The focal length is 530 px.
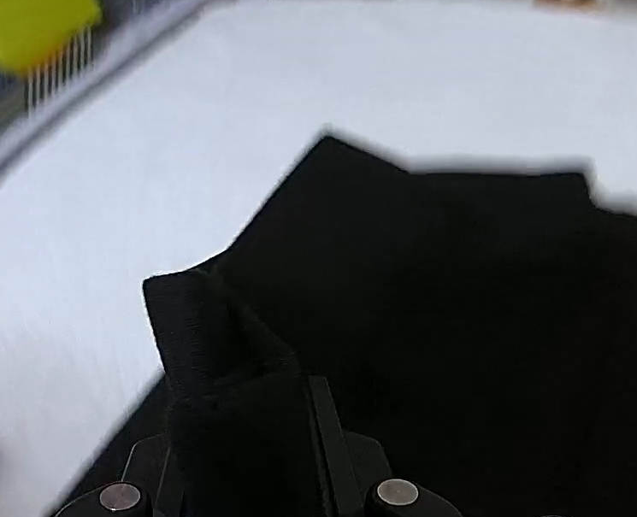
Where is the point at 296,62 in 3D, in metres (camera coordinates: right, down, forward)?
(-0.014, -0.143, 0.368)

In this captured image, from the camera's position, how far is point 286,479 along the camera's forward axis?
0.232 feet

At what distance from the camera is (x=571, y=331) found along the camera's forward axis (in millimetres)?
155

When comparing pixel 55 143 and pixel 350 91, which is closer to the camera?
pixel 350 91

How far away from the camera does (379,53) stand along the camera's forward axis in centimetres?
35.5

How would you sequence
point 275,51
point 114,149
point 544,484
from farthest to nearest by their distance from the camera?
point 275,51, point 114,149, point 544,484

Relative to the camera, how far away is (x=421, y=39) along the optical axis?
1.188 ft

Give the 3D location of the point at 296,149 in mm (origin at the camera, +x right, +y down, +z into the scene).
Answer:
(-12, -60, 286)

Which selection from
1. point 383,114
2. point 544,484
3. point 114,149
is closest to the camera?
point 544,484

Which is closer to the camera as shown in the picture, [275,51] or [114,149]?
[114,149]

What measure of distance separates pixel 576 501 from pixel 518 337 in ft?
0.183

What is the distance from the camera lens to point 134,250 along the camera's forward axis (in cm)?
25.3

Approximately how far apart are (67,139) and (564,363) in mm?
365

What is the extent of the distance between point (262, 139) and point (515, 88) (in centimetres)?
15.7

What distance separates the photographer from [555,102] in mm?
276

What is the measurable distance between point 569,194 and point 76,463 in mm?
220

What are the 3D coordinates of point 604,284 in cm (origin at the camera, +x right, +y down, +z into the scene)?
(9.9, 0.8, 16.3)

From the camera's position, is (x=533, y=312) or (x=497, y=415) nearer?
(x=497, y=415)

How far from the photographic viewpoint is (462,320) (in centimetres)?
16.4

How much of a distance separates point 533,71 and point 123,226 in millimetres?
268

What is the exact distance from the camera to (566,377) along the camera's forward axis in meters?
0.145

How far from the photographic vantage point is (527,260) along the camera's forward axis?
174 millimetres

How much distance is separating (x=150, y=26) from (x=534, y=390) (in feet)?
1.948
